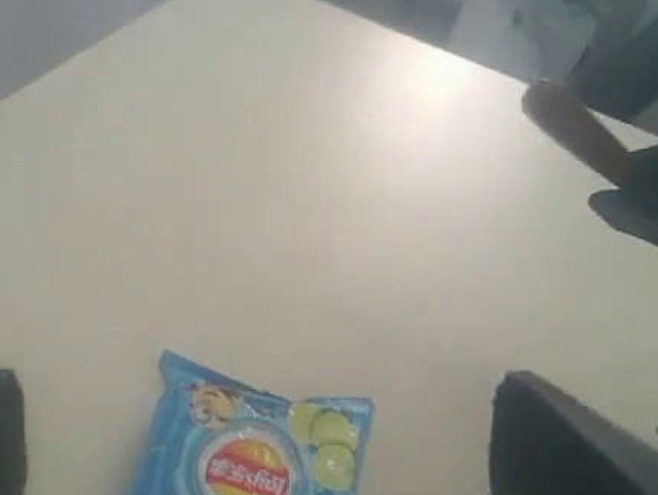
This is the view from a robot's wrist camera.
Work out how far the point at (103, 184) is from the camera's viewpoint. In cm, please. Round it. About 54 centimeters.
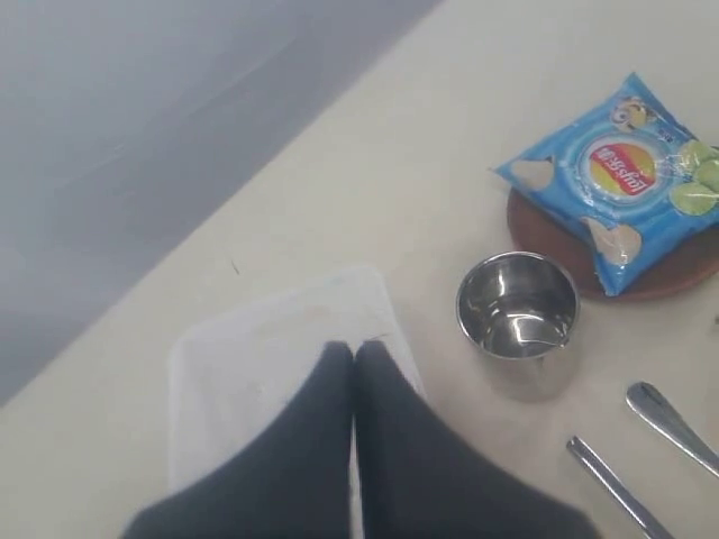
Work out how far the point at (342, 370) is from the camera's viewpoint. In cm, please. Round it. About 10 centimeters.
